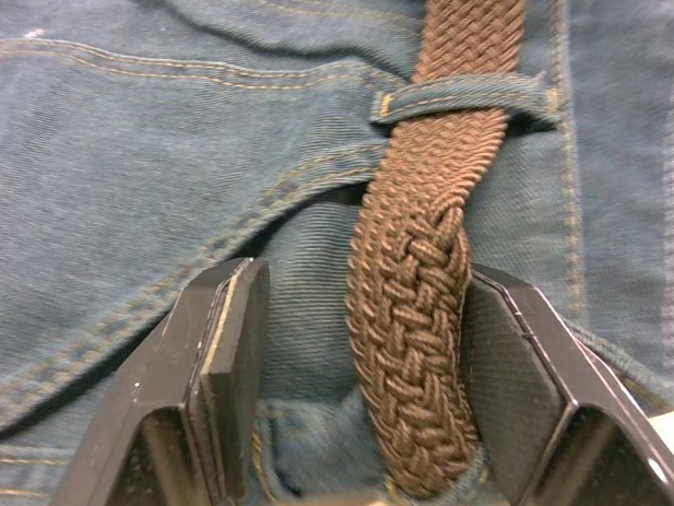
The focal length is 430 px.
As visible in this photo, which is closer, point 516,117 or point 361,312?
point 361,312

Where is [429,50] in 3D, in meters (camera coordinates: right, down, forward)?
(0.026, -0.057, 0.120)

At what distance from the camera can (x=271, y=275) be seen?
98 millimetres

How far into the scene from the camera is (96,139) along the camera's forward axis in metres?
0.129

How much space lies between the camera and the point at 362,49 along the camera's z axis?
0.423 ft

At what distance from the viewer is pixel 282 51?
0.137 m

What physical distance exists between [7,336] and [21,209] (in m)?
0.038

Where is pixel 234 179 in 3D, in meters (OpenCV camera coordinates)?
(-0.029, -0.020, 0.117)

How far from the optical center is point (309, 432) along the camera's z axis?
8.8 cm

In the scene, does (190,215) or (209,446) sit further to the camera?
(190,215)

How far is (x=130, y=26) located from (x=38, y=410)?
0.441ft

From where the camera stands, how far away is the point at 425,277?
0.080 metres

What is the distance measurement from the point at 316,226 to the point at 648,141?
88 millimetres

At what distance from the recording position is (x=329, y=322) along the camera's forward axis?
9.2 cm

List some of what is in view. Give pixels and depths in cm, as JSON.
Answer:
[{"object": "braided belt", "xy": [422, 321], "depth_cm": 7.8}]

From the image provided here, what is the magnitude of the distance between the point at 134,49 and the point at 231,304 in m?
0.124

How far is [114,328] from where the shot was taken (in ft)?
0.326
